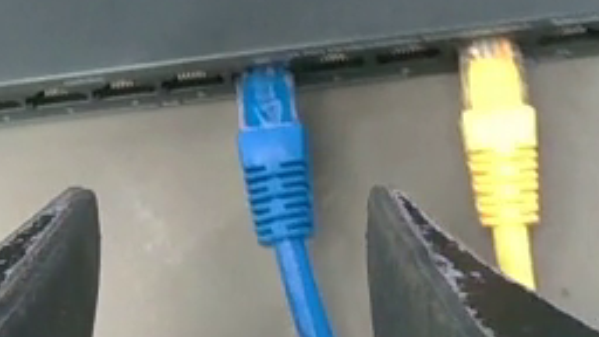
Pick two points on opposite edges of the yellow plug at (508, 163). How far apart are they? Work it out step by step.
True size ≈ 1.3 cm
Edges: (470, 165), (537, 162)
Apparent size = √((537 − 470)² + (165 − 162)²) = 67 px
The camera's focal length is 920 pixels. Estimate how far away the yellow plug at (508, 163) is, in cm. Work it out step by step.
Distance = focal length × true size / apparent size = 920 × 1.3 / 67 = 17.9 cm
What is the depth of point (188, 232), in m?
0.192
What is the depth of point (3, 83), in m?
0.183
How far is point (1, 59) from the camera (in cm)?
18.5
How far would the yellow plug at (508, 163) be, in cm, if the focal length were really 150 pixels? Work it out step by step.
Distance = focal length × true size / apparent size = 150 × 1.3 / 67 = 2.9 cm
